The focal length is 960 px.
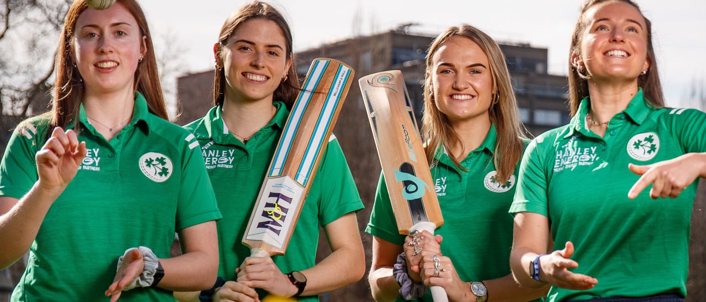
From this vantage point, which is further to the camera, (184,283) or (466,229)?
(466,229)

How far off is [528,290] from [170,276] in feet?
4.47

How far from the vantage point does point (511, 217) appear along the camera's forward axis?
3.70m

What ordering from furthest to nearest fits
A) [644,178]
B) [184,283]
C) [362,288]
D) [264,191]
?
[362,288]
[264,191]
[184,283]
[644,178]

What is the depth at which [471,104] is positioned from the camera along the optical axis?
3.86m

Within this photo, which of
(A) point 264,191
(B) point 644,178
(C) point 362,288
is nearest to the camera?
(B) point 644,178

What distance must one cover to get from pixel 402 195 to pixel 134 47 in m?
1.13

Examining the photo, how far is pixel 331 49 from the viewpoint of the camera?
27.2 metres

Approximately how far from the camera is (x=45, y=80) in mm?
21927

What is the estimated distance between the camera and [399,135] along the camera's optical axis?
381cm

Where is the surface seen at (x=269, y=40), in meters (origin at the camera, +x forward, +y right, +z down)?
(3.81, -0.33, -0.44)

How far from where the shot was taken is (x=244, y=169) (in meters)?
3.68

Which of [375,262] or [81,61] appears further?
[375,262]

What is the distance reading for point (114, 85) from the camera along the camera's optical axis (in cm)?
314

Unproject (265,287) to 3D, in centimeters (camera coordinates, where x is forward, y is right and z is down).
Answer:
(329, -30, 46)

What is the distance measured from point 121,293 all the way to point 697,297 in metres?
31.0

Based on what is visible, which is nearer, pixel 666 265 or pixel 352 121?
pixel 666 265

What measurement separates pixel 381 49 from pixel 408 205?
78.2 ft

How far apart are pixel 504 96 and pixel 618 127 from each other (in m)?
0.84

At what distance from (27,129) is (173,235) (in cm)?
57

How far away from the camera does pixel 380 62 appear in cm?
2730

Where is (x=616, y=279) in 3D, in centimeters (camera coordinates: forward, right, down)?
(296, 82, 40)

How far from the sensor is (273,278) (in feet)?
10.9
